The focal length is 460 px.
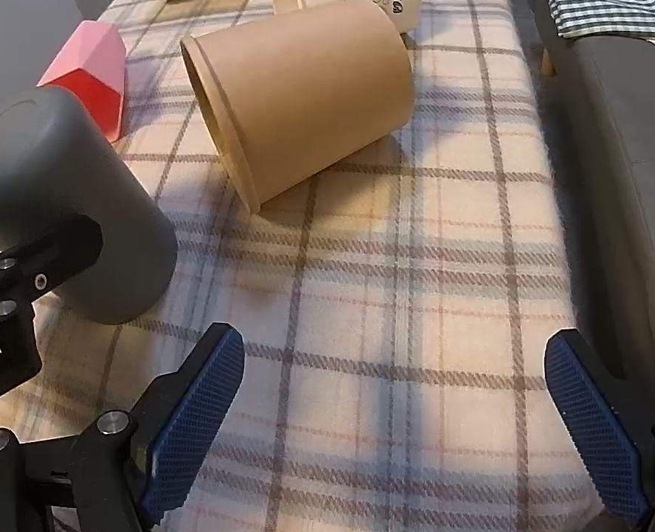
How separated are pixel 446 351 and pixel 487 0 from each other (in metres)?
0.26

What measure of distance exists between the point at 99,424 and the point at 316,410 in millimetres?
107

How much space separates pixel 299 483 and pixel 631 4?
2.609 feet

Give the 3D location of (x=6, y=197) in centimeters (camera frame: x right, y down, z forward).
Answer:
(-11.4, -1.9, 13.0)

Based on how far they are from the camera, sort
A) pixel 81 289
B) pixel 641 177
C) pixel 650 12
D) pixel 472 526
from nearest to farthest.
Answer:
1. pixel 472 526
2. pixel 81 289
3. pixel 641 177
4. pixel 650 12

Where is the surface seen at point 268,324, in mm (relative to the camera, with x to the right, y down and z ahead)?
(-26, 26, 197)

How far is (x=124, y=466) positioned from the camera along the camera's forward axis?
0.07m

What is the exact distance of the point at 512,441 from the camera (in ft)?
0.51

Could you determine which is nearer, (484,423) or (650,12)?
(484,423)

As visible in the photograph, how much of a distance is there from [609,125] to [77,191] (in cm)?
56.3

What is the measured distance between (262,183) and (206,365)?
0.332 ft

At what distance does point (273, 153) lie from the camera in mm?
176

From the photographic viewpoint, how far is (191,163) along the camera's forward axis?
0.25 m

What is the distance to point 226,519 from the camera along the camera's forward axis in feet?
0.53

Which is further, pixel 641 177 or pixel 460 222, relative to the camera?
pixel 641 177

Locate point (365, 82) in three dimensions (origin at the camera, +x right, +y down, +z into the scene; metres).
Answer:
(0.015, -0.076, 0.178)

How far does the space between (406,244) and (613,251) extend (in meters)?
0.39

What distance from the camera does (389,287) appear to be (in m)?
0.19

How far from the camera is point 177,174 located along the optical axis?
0.25 m

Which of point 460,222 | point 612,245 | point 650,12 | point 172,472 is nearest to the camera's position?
point 172,472

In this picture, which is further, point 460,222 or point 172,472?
point 460,222

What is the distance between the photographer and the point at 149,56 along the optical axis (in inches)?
12.58

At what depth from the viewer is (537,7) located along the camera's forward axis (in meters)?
0.72
